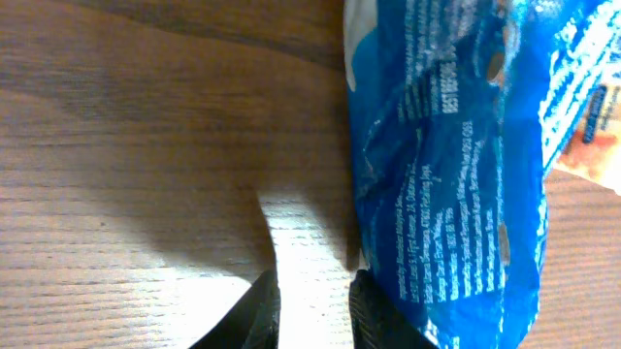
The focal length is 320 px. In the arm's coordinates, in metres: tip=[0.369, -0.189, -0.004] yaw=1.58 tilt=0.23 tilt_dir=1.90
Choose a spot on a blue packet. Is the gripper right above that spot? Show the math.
Blue packet: pixel (475, 71)
Spot straight below the gripper: (308, 277)
Offset right in the image ≈ 0.028 m
Offset up in the image ≈ 0.063 m
Image right, in the arm's axes = (cos(yaw), sin(yaw)) = (cos(1.58), sin(1.58)) = (-0.009, 1.000)
Image up, in the arm's axes = (-sin(yaw), cos(yaw)) = (-1.000, -0.009)
Move = offset right × image right + offset up × image up = 0.028 × (-0.009, 1.000) + 0.063 × (-1.000, -0.009) = (-0.063, 0.027) m
New position = tip + move = (0.369, -0.189) + (-0.063, 0.027) = (0.306, -0.162) m
Length of the move = √((-0.063)² + 0.027²) = 0.069 m
Lined up (within 0.02 m)? 0.069 ≥ 0.02, so no
